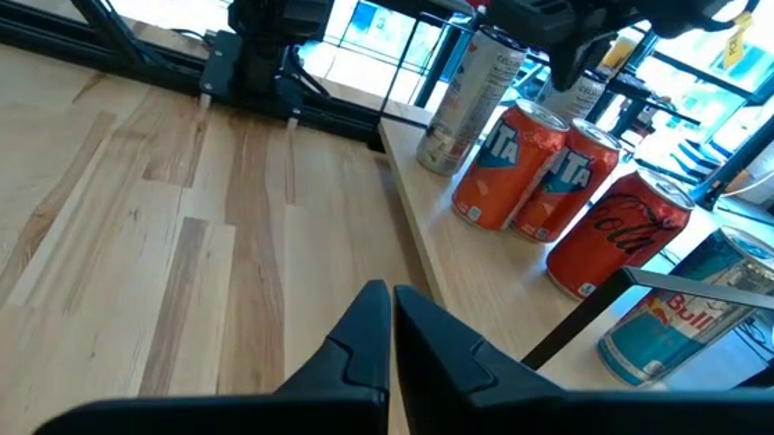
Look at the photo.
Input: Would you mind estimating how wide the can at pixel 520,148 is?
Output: 6.2 cm
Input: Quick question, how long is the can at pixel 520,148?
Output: 12.4 cm
